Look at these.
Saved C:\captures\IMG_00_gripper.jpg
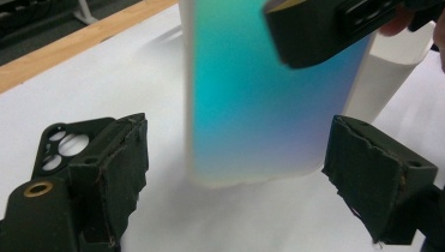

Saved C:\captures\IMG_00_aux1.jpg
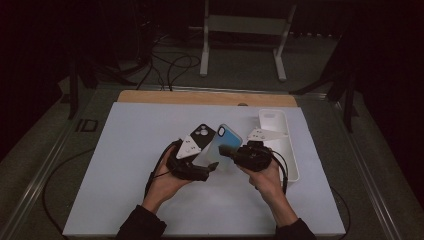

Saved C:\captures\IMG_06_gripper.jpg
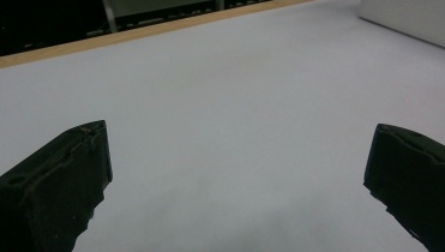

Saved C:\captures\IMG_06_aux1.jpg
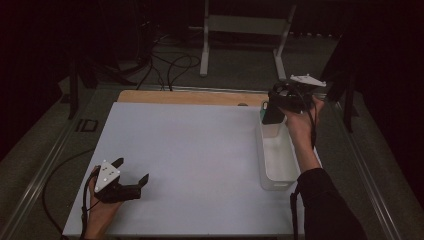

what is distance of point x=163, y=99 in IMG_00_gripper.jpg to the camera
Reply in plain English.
Somewhere near 310 mm.

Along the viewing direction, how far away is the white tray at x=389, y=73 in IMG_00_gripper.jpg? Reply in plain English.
Close to 219 mm.

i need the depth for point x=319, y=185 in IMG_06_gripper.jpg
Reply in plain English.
Roughly 191 mm from the viewpoint.

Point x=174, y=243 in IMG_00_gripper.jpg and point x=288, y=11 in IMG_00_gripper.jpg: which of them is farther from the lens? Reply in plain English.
point x=174, y=243 in IMG_00_gripper.jpg

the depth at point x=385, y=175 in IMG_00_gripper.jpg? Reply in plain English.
About 73 mm from the camera.

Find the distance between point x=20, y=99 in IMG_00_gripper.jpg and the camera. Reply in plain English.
About 304 mm from the camera.

